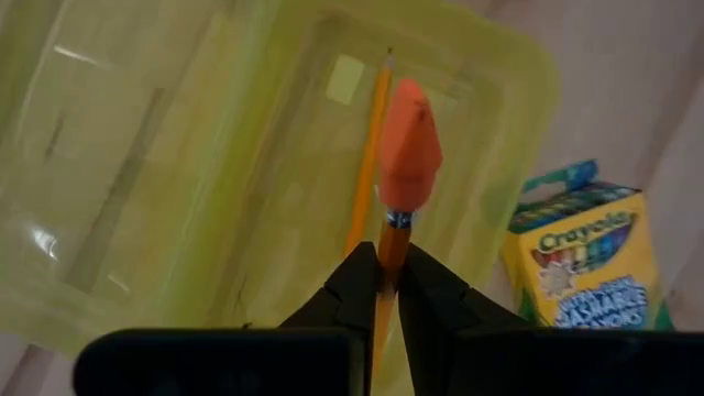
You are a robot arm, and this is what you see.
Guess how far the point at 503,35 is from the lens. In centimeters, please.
20.1 cm
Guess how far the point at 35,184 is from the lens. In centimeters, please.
18.3 cm
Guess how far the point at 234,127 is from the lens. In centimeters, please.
19.0 cm
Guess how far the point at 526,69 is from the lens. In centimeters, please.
20.4 cm
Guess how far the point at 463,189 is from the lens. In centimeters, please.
20.5 cm
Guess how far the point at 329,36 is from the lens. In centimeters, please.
19.1 cm
